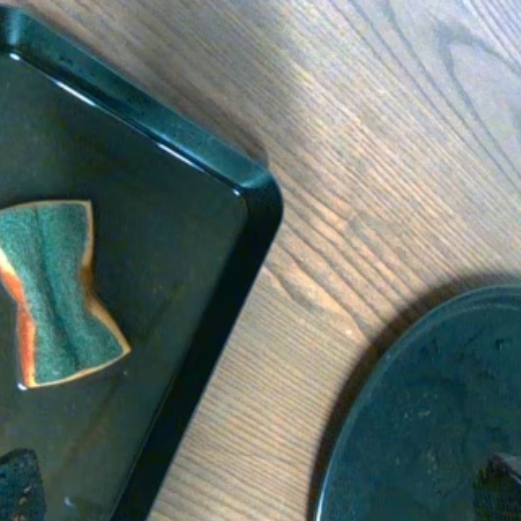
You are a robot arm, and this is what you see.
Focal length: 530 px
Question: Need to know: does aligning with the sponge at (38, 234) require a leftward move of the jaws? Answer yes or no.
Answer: yes

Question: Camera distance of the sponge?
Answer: 26.0 centimeters

